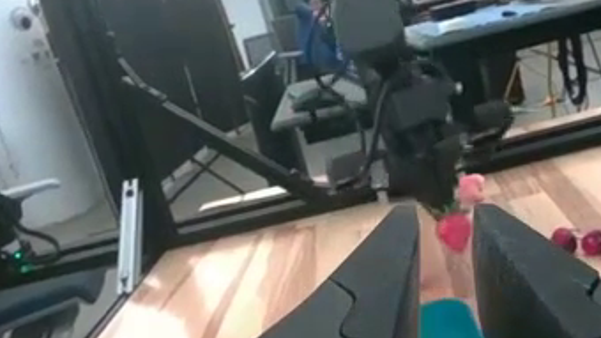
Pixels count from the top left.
**Question:** For this image, determine the depth of the spot at column 114, row 112. In centimetres, please.
**Answer:** About 76.4 centimetres.

**Question:** Can you measure the spot at column 497, row 27 to the spot at column 562, row 190 in centimetres?
**Answer:** About 56.7 centimetres.

**Question:** how far away is the spot at column 536, row 13 from the camera in this shot
In centimetres, please.
**Answer:** About 108.8 centimetres.

